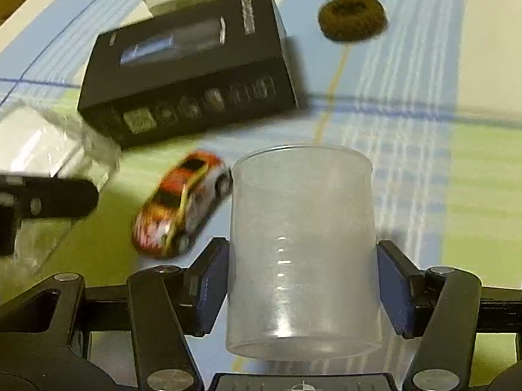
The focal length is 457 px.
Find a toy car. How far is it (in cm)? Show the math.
Pixel: (180, 202)
Opposite edges: (155, 188), (205, 224)
Span in the image = √((205 - 155)² + (224 - 188)²) = 62 px
Actual span ≈ 3.2 cm
Distance from the camera = focal length · actual span / span in the image = 457 · 3.2 / 62 = 23.6 cm
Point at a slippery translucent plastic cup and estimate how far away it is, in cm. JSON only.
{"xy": [302, 256], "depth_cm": 12.6}
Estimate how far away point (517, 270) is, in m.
0.18
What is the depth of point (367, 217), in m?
0.14
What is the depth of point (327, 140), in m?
0.25
